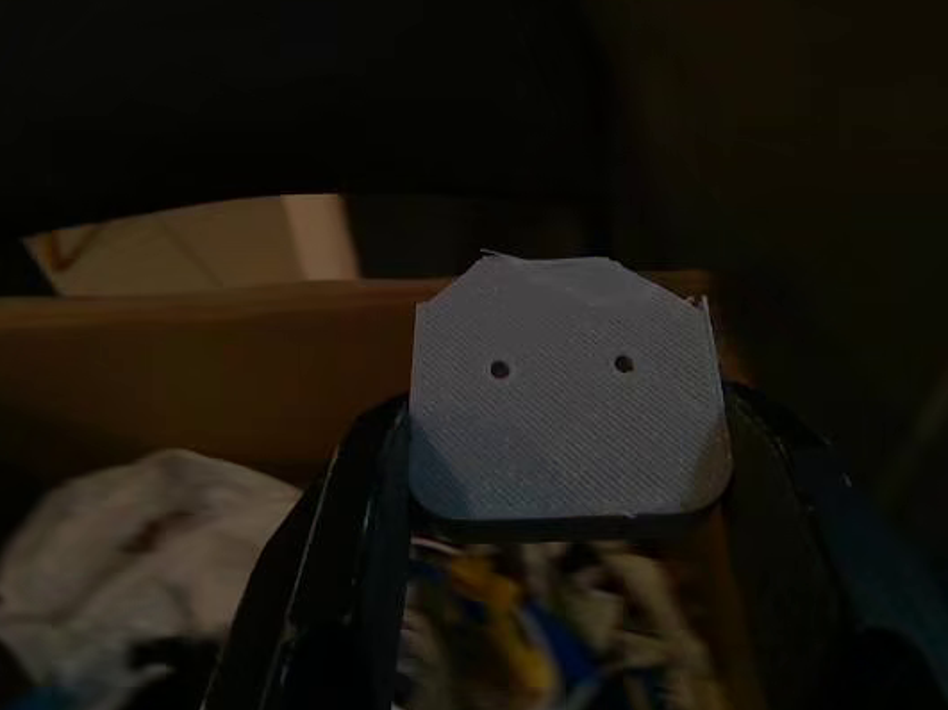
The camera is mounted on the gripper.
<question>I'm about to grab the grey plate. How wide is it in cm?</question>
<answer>approximately 4.6 centimeters</answer>
